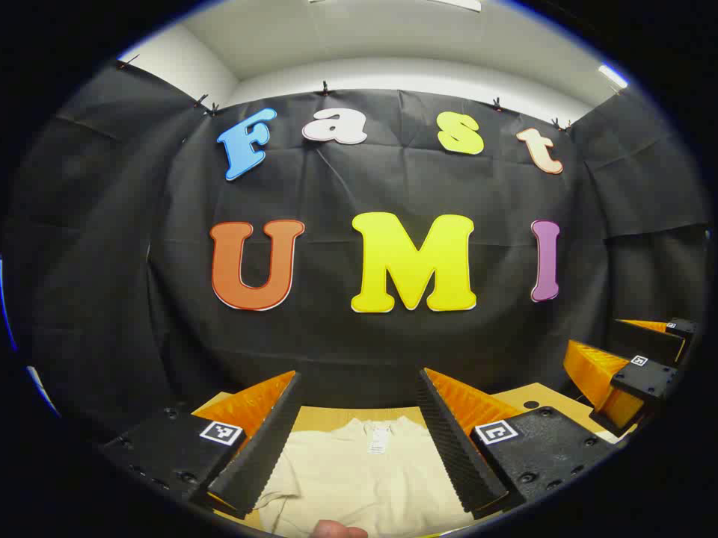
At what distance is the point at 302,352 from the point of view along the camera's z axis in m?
0.60

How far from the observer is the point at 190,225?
61.8cm

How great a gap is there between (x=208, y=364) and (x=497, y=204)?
1075 millimetres

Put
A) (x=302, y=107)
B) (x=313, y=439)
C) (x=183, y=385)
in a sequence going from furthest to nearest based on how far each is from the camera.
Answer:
1. (x=302, y=107)
2. (x=183, y=385)
3. (x=313, y=439)

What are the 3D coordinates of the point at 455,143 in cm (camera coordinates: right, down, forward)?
(31.9, -48.2, 65.6)

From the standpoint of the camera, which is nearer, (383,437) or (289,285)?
(383,437)

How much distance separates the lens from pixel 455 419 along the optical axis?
7.9cm

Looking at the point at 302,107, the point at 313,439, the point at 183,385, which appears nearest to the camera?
the point at 313,439

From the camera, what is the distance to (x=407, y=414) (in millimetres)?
521

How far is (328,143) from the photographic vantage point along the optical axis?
65.6cm

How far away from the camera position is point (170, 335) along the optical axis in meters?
0.58

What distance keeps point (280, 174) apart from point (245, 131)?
0.31 meters

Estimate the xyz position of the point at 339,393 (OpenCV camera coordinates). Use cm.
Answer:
(-5.8, 39.5, 58.4)

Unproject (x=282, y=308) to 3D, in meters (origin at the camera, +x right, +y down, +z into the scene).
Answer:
(-0.207, 0.121, 0.611)

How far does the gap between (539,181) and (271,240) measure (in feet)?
3.01

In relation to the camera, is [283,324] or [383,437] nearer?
[383,437]

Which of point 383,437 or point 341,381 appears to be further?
point 341,381

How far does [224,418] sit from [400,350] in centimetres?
57.2

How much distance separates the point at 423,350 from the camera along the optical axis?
0.59m

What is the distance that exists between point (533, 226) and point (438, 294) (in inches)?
16.09

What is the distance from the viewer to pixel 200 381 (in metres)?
0.59

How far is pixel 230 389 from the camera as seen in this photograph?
1.955ft

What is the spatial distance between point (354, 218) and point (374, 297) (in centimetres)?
24.0
